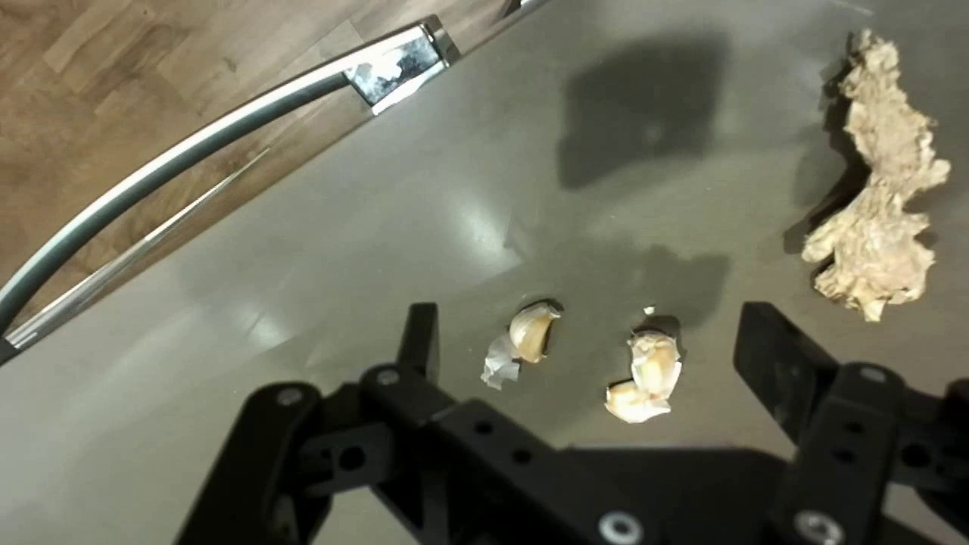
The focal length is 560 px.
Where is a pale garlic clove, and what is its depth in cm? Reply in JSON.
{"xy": [533, 320], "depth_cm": 25.9}
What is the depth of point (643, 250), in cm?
24.3
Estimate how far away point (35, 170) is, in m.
1.380
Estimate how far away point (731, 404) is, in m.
0.283
